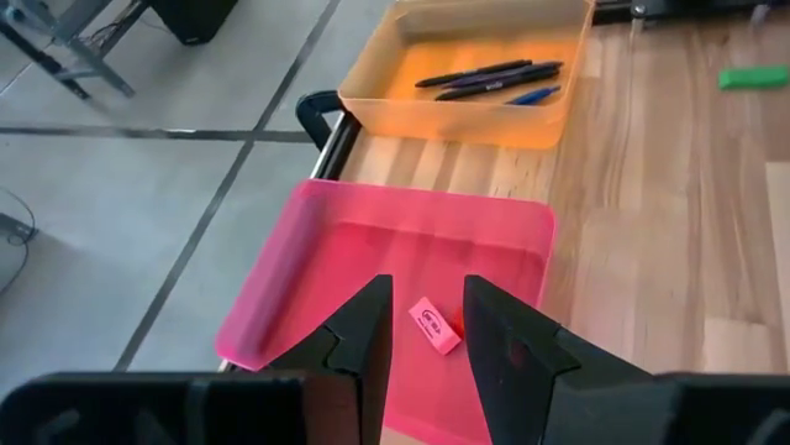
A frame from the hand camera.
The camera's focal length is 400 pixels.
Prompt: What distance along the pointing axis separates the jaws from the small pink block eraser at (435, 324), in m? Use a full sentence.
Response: For the fingertips to be even with the small pink block eraser at (435, 324), the arm must advance 0.200 m.

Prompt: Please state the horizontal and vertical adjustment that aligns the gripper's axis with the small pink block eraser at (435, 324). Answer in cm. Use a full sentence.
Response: It's 2.1 cm to the right and 14.3 cm down in the gripper's frame.

